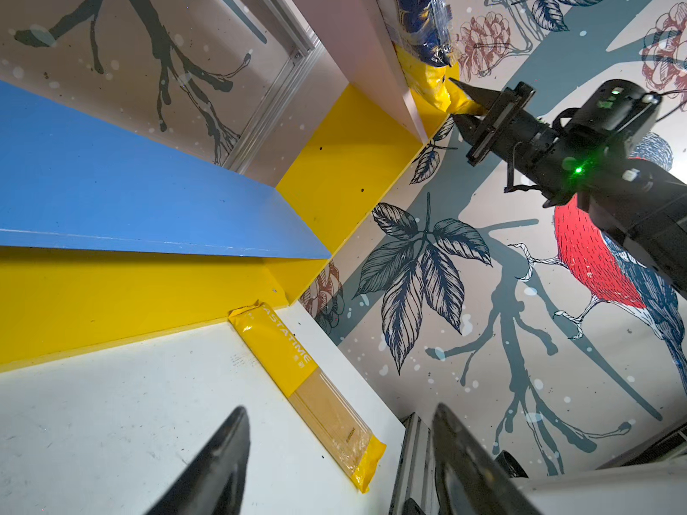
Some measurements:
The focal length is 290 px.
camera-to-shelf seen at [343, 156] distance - 0.57m.
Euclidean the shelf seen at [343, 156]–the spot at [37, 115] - 0.42m.
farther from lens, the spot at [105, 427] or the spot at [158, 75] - The spot at [158, 75].
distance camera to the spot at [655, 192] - 0.28m.
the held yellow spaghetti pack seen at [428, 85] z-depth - 0.30m.
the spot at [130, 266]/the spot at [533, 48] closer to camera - The spot at [130, 266].
